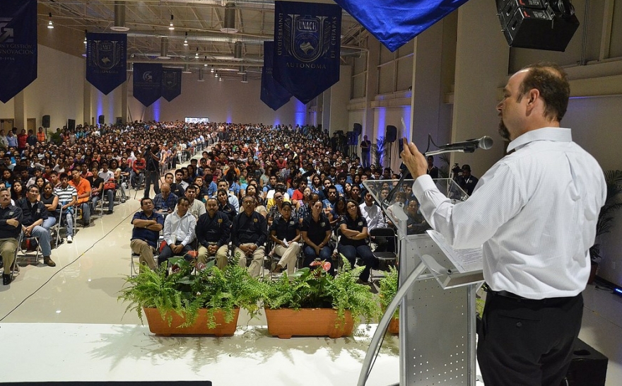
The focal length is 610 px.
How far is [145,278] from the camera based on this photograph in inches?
209

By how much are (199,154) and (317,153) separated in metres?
14.8

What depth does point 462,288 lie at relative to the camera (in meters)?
3.28

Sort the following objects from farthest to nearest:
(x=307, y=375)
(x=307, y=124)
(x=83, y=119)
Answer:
(x=307, y=124) → (x=83, y=119) → (x=307, y=375)

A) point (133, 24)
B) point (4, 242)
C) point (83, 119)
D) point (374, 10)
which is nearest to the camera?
point (374, 10)

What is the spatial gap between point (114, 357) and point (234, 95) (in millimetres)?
57130

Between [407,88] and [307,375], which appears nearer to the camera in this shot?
[307,375]

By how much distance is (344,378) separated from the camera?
4.47m

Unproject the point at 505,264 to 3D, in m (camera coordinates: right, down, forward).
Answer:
(0.67, 0.25, 2.10)

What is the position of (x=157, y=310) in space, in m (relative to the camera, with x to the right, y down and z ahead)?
(-1.30, 0.99, 5.16)

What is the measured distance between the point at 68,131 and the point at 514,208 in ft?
105

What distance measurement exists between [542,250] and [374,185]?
40.0 inches

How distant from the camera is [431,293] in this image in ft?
10.5

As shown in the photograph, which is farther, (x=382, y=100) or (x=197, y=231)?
(x=382, y=100)

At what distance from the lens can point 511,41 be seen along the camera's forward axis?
553cm

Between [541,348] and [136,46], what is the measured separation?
40268 millimetres

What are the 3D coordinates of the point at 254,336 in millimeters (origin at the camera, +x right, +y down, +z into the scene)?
(-494, 1259, 5355)

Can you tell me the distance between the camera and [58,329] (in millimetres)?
5403

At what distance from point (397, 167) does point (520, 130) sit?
20.9 meters

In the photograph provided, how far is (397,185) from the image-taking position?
9.13 feet

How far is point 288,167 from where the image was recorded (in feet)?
60.5

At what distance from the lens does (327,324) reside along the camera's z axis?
208 inches

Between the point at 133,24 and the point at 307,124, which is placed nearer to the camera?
the point at 133,24
